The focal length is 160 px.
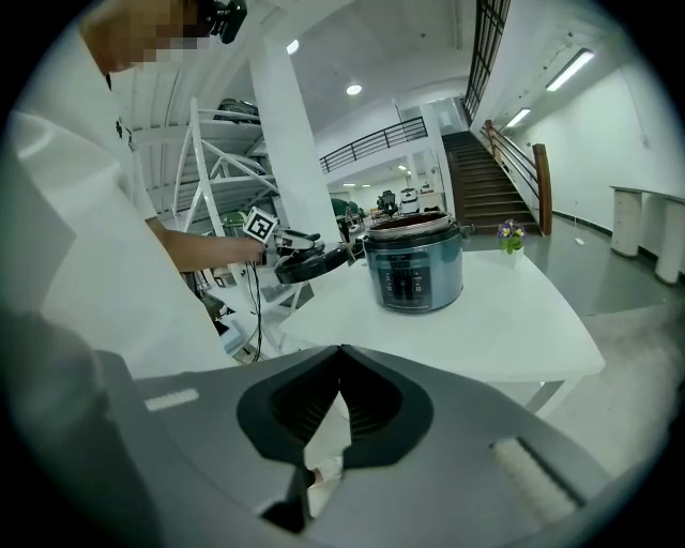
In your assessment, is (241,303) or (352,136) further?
(352,136)

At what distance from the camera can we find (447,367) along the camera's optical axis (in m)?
0.228

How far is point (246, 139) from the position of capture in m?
0.977

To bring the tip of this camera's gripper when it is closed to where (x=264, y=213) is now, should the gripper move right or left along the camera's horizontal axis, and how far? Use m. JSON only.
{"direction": "left", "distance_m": 0.194}

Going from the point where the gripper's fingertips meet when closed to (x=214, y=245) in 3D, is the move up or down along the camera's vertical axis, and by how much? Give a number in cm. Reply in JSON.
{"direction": "up", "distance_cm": 11.5}

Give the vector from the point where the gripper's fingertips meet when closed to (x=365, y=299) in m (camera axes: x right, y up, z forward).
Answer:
(0.078, -0.048, 0.418)

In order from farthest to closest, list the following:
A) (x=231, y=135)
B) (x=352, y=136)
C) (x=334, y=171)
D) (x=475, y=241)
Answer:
(x=334, y=171)
(x=352, y=136)
(x=475, y=241)
(x=231, y=135)

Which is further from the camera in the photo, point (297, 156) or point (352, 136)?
point (352, 136)

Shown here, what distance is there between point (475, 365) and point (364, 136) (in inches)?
289.40

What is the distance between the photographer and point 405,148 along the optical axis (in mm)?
4949

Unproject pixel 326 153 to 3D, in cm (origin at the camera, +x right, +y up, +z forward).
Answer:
(-73.9, 497.6, 614.6)

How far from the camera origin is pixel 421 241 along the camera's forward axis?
28.8cm

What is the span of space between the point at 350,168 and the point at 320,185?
6378 millimetres

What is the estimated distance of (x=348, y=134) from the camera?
5382 mm

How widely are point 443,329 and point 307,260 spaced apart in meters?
0.361

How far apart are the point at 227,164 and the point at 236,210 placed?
96.9cm

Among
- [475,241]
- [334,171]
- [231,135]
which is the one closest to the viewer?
[231,135]

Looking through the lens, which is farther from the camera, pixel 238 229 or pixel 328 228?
pixel 328 228

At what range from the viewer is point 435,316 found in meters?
0.353

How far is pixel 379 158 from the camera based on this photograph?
554.8cm

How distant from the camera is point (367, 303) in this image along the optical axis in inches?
19.67

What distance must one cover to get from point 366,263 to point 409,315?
478mm

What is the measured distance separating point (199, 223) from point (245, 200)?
53.4 cm

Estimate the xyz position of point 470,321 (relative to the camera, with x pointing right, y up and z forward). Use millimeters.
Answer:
(281, -119, 298)

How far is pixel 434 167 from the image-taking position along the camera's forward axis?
2213 millimetres

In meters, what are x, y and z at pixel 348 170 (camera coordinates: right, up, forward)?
(0.185, 4.179, 6.318)

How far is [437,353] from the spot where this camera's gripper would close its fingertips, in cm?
26.4
